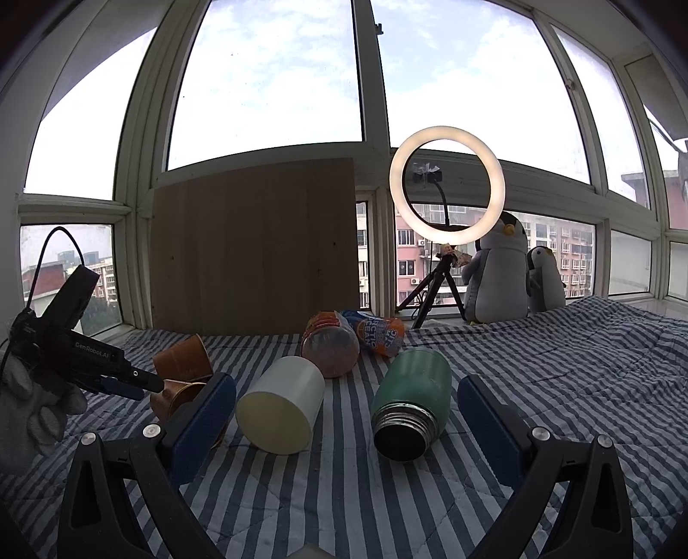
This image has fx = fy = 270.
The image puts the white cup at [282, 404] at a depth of 0.203 meters.
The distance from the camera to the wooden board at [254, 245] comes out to 0.545 meters.
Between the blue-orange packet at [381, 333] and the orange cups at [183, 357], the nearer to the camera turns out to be the orange cups.
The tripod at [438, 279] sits 0.545 meters from the camera.
